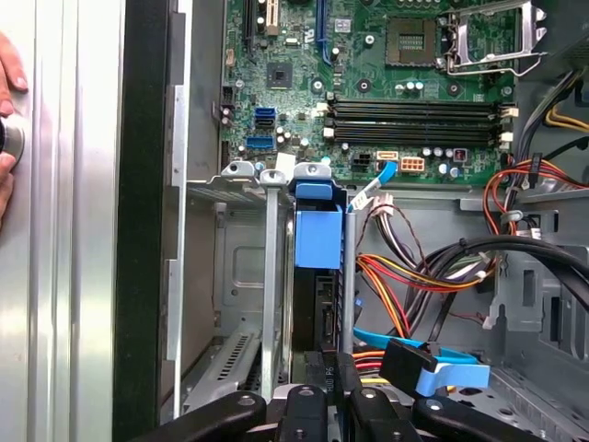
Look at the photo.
In camera coordinates, point (476,190) has a depth of 313 millimetres.
Depth-wise, of point (560,224) and point (160,263), the nearer is point (160,263).
Measured in 3D, the distance from point (160,263) to the disk at (319,233) is 71 millimetres.
The distance from the camera to the disk at (319,233) is 168 millimetres.
The camera is separated from point (479,86) by 304 millimetres.
Point (563,238) has a depth from the camera of 240 millimetres.
In this image, the depth of point (376,404) is roughly 104 millimetres.
From the viewpoint of this photo, point (547,52) is 275 millimetres away.
